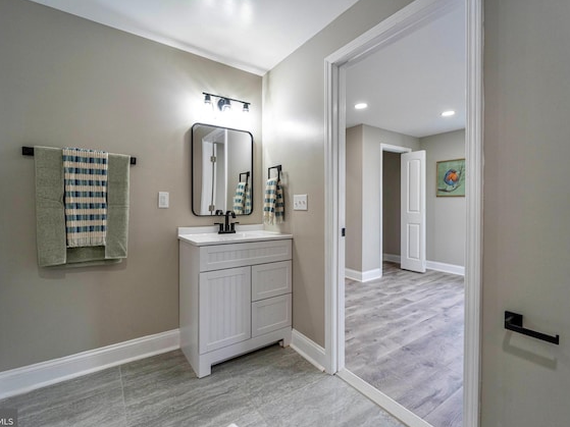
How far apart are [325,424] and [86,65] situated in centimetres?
274

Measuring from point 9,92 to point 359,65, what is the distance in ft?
8.64

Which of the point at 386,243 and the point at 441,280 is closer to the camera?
the point at 441,280

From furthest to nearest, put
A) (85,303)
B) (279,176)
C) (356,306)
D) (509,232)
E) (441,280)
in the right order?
(441,280) → (356,306) → (279,176) → (85,303) → (509,232)

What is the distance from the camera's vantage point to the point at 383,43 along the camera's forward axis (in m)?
1.61

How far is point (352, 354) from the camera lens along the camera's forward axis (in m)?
2.11

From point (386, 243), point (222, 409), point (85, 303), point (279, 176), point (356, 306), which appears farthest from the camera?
point (386, 243)

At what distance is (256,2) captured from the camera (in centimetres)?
170

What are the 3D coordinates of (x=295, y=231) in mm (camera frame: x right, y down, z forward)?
(79, 155, 2230)

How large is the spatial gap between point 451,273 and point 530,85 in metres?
4.35

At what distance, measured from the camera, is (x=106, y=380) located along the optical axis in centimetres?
169

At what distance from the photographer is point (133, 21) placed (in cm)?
188

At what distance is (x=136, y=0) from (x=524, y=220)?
8.01ft

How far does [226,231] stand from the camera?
2307mm

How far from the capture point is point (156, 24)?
6.28 ft

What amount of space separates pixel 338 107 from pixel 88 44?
5.98ft

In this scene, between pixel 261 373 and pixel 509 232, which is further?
pixel 261 373

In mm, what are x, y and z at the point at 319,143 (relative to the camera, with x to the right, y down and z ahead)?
(253, -526, 1980)

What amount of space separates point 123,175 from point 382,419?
224 cm

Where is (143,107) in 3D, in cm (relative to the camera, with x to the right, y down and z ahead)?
(-111, -83, 200)

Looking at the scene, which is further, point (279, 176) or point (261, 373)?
point (279, 176)

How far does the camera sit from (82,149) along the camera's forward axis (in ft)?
5.74

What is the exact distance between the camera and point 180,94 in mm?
2163
